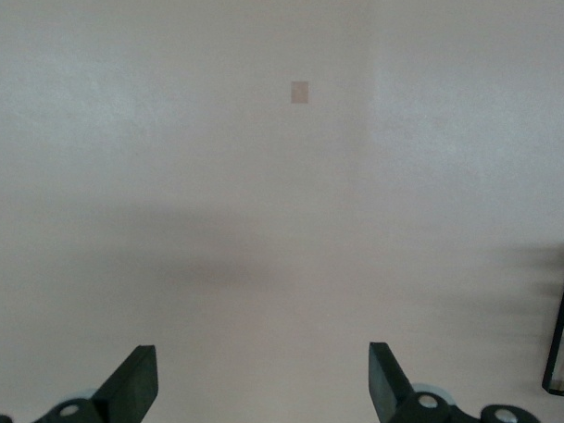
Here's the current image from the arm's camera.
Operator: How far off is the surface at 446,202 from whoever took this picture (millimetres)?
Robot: 500
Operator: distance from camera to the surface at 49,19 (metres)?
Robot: 0.517
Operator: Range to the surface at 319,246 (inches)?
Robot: 20.6
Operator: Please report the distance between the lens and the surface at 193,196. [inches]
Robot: 20.9
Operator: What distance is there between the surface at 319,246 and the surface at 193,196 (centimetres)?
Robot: 19.9
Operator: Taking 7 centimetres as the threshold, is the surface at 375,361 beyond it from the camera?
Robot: Yes.
